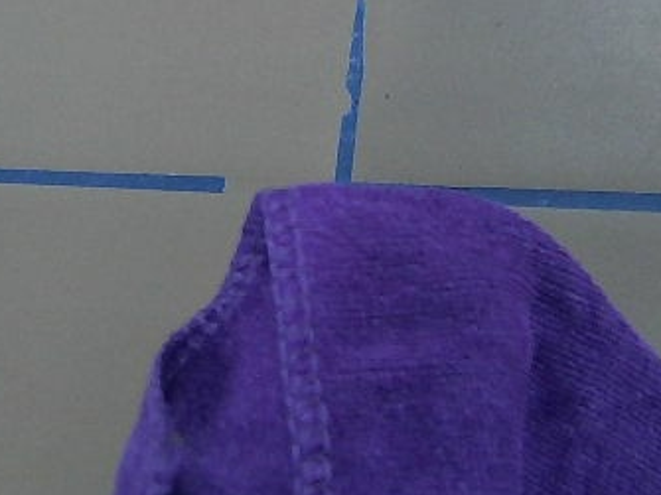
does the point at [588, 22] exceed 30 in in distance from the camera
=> No
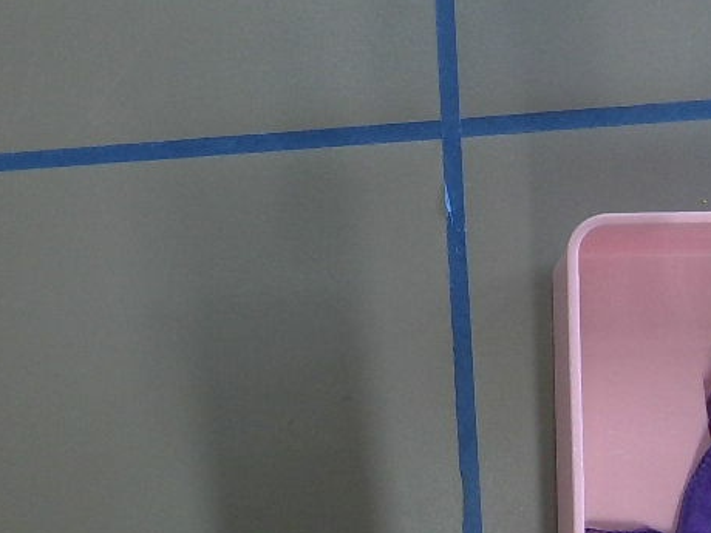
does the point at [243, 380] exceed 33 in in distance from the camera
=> No
